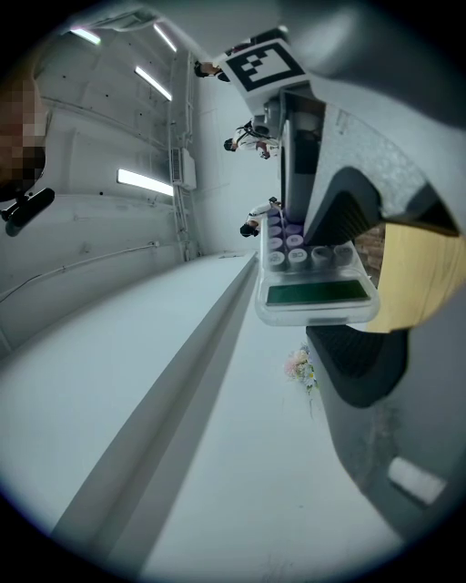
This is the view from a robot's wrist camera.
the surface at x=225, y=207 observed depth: 10.2 feet
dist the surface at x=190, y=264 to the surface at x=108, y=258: 4.6 feet
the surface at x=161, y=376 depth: 1.2 feet
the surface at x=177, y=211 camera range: 9.0 feet
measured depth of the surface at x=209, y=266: 6.7 feet
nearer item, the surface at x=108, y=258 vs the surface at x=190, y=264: the surface at x=108, y=258
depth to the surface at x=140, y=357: 1.4 feet
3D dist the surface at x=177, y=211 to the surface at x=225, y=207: 3.8 feet
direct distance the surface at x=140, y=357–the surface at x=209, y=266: 5.6 feet
